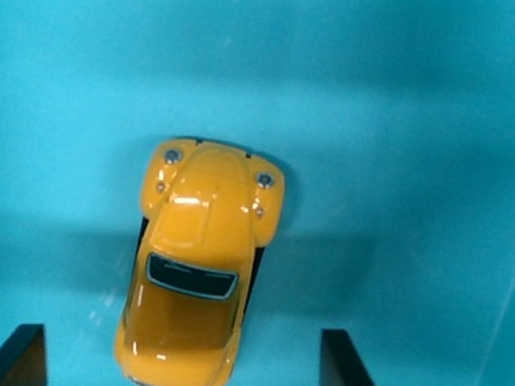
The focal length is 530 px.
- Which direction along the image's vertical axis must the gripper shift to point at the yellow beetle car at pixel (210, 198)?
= up
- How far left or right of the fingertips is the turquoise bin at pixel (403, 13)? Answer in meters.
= right: 0.071
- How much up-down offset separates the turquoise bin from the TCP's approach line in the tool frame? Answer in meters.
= up: 0.110
